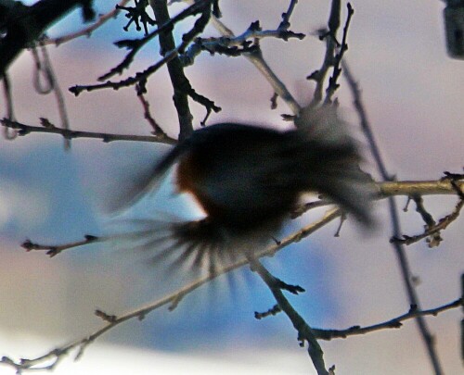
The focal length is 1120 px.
What's the distance to the bird near [254, 185] from the camera position?
a: 15.0 cm
b: 136.6 cm
c: 31.3 cm
d: 65.4 cm
=> d: 65.4 cm
Which is closer to where the photo was taken from, the spot at pixel [238, 161] or the spot at pixel [227, 290]?
a: the spot at pixel [238, 161]
b: the spot at pixel [227, 290]
=> a: the spot at pixel [238, 161]
Estimate the camera's range to the spot at pixel [208, 218].
a: 142.2 cm
b: 67.6 cm
=> b: 67.6 cm
How far apart are the bird near [254, 185] and the spot at pixel [208, 218] in real space, point to point?
a: 4.0 cm
b: 1.1 cm
c: 7.8 cm
d: 2.1 cm
=> a: 4.0 cm
How far does the spot at pixel [325, 172] lie from the point of view of this shot?
a: 135.5 cm
b: 66.7 cm
=> b: 66.7 cm
Estimate the distance that separates the spot at pixel [227, 290] and the spot at pixel [325, 172].
a: 2.8 cm
b: 12.2 cm
c: 5.8 cm
=> b: 12.2 cm
